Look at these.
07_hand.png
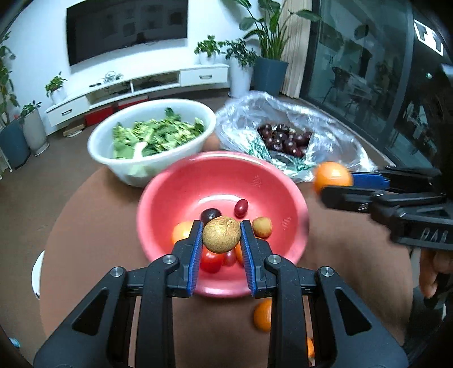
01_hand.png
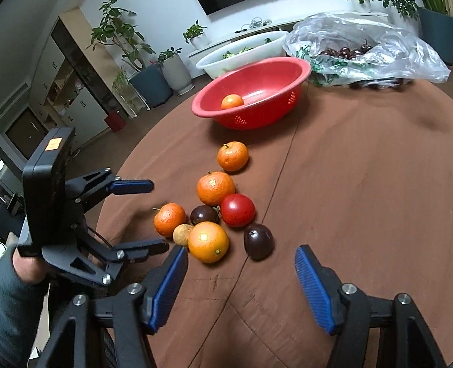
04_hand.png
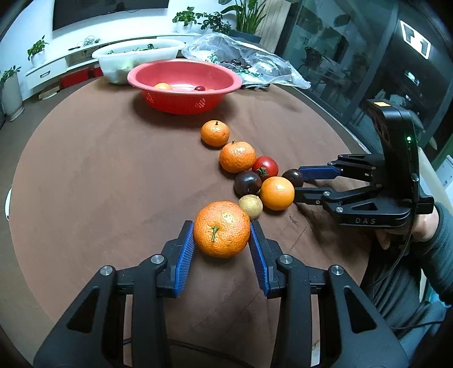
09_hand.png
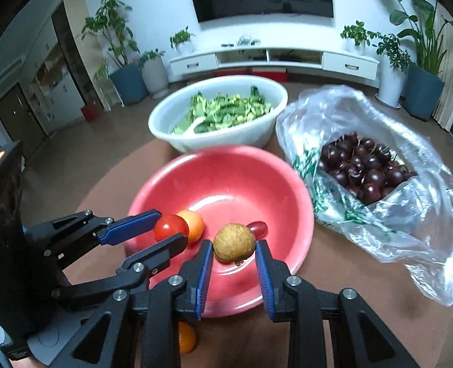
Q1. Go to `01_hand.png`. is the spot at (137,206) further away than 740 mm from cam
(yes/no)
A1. no

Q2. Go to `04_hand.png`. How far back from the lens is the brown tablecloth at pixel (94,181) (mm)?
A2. 159

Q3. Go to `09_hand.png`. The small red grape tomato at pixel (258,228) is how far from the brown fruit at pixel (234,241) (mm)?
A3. 97

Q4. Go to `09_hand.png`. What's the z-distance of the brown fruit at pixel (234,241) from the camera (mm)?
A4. 111

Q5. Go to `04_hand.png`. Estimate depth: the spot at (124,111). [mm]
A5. 246

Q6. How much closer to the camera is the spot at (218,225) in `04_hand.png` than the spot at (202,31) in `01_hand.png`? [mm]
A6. 1726

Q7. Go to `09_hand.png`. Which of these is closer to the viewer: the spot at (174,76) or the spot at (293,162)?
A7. spot at (293,162)

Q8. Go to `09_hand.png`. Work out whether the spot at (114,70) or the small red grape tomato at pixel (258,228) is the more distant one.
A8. spot at (114,70)

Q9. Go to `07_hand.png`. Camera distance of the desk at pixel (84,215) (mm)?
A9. 229

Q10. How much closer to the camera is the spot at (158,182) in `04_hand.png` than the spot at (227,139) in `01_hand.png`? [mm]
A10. 124

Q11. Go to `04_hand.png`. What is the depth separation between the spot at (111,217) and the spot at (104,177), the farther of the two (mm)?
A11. 23

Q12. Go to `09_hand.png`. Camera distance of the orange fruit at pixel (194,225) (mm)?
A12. 203

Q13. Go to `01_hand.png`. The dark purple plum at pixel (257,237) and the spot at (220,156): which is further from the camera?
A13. spot at (220,156)

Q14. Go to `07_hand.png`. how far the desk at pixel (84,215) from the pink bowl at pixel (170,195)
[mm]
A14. 169

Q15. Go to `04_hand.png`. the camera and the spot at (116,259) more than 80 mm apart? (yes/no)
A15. yes

